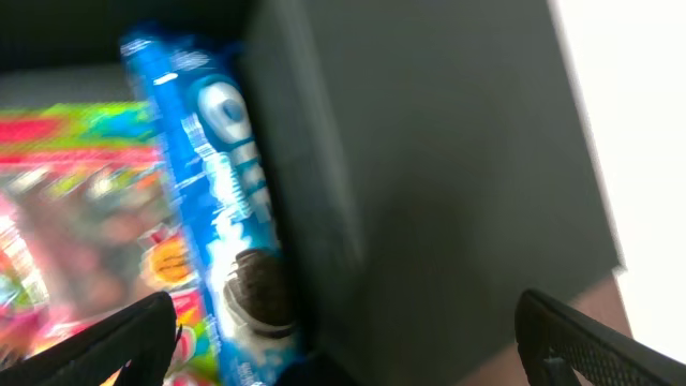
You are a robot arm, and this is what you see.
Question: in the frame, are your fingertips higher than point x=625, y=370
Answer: yes

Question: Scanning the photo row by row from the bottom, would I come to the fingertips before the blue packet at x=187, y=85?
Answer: yes

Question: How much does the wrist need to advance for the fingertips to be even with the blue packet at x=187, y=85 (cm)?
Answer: 9.2 centimetres

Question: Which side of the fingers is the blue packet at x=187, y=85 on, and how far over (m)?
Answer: left by 0.070 metres

